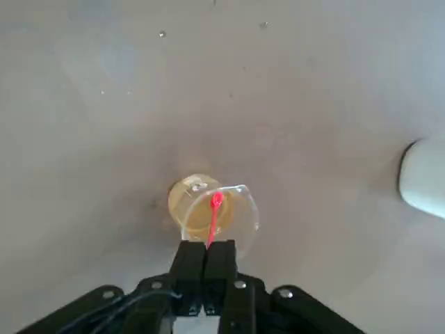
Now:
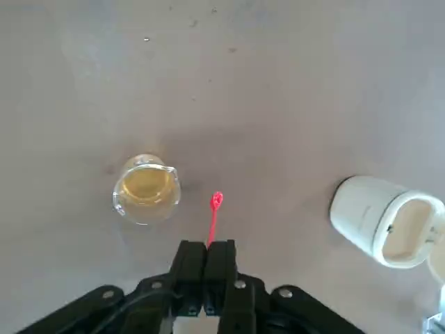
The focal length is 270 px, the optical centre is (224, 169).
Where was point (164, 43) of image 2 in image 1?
[184, 34]
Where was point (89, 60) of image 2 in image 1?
[99, 76]
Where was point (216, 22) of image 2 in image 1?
out of view
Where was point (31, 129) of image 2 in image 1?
[49, 178]
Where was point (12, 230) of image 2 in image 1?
[56, 306]
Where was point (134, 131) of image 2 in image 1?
[171, 151]
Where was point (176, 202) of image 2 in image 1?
[255, 226]
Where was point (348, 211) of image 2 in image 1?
[429, 183]
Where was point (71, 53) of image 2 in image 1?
[76, 73]
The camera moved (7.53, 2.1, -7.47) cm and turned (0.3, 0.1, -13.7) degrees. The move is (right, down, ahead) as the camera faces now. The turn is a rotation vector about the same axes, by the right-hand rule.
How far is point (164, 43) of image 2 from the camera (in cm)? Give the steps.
Match in image 1: (184, 34)
Lens distortion: small
With the camera's turn undone = (184, 34) rotated by (-0.3, -0.1, 13.7) degrees = (216, 30)
Shift in x = 216 − 164 = 52 px
Pixels from centre = 216 − 224 = -8 px
Depth = (focal length × move right − pixels from centre × move ahead) ÷ shift = (270 × 7.53 − (-8) × (-7.47)) ÷ 52 = (2033.1 − 59.76) ÷ 52 = 1973.34 ÷ 52 = 37.9 cm
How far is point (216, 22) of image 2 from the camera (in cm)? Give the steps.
Match in image 1: out of view, so can't triangulate
Estimated depth ≈ 38.9 cm
